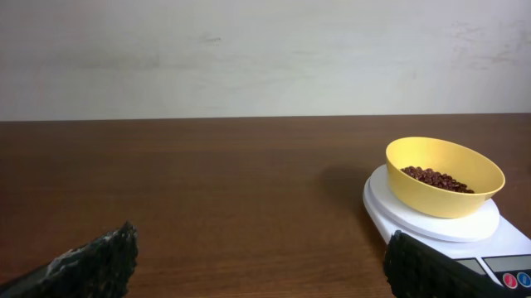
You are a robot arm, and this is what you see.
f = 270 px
Which side would I find the round white platform at (473,228) on relative to my fingers, left or right? Answer in JSON. Answer: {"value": "right"}
Report the distance the round white platform at (473,228) lies ahead of the fingertips along the gripper's heading. Measure in inches. A rough figure will do. Answer in JSON. Answer: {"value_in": 6}
What is the forward (approach-axis) distance from the jaw tips to the bowl at (425,152)? Measure in inches. A rough figure will do. Answer in JSON. Answer: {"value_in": 10}
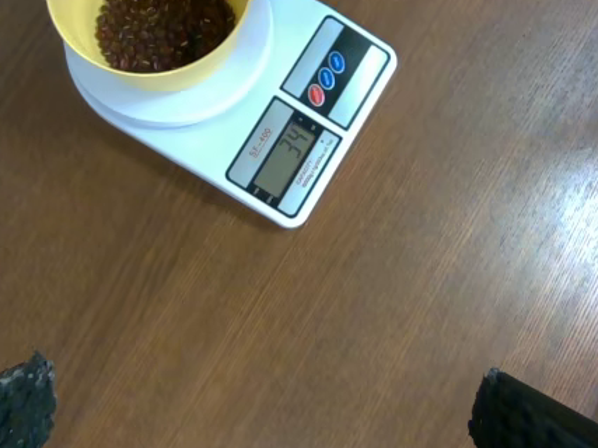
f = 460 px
Which side would I find the bowl at (69,0) on relative to my fingers, left or right? Answer in JSON. Answer: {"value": "left"}
Report the distance the bowl at (69,0) lies ahead of the fingertips along the gripper's heading. Measure in inches. A rough figure will do. Answer in JSON. Answer: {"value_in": 9}
What is the forward (approach-axis) distance from the jaw tips to the round white platform at (178,109)? Measure in inches. A rough figure will do. Answer in JSON. Answer: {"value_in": 9}
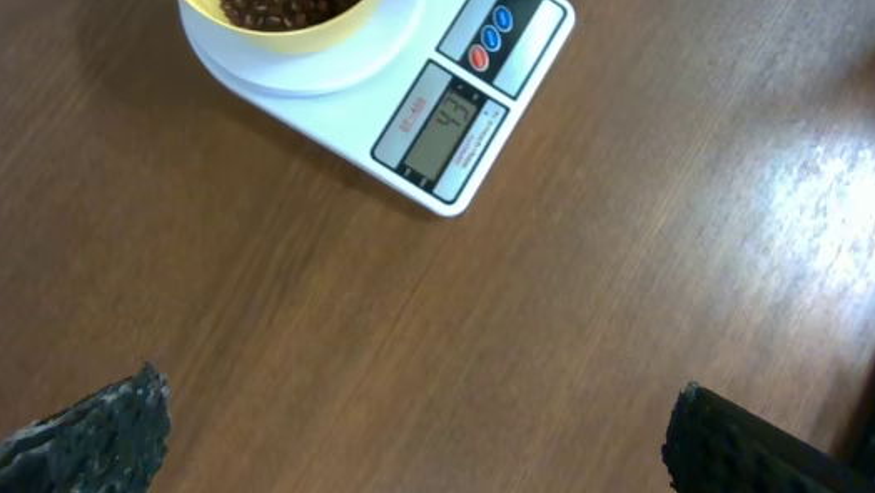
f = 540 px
Which side would I find the round white platform at (328,71) on relative to my fingers, left or right? Answer in JSON. Answer: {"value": "left"}
Report the distance the round white platform at (328,71) lies ahead of the fingertips along the gripper's heading. Measure in inches. A rough figure will do. Answer in JSON. Answer: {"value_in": 9}
What is the forward (approach-axis) distance from the jaw tips to the scale at (409,99)? Measure in inches. A rough figure will do. Answer in JSON. Answer: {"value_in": 9}
